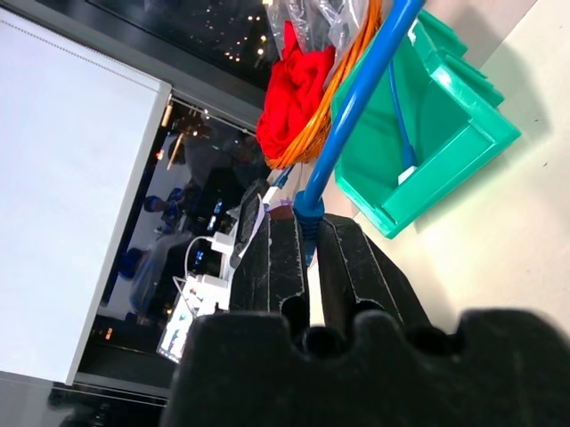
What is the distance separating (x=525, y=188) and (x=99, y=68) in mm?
961

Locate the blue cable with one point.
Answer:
(357, 98)

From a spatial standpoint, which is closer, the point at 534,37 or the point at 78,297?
the point at 534,37

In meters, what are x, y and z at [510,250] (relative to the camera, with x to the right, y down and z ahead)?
(0.137, 0.023, 0.204)

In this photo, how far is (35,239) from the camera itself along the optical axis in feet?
3.264

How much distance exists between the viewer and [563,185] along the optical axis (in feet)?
0.617

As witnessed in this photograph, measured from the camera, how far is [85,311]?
1116 mm

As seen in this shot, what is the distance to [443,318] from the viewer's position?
23.1cm

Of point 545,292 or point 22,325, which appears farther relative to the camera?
point 22,325

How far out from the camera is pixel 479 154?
21.7cm

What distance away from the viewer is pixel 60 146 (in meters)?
0.919

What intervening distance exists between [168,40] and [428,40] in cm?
91.6

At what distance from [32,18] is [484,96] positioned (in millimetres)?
1006

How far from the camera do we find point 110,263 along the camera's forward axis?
42.05 inches

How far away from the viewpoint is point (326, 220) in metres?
0.096

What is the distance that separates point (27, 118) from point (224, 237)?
612 millimetres

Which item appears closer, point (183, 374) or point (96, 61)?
point (183, 374)

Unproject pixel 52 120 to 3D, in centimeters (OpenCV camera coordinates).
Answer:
(-58.1, -23.4, 89.6)
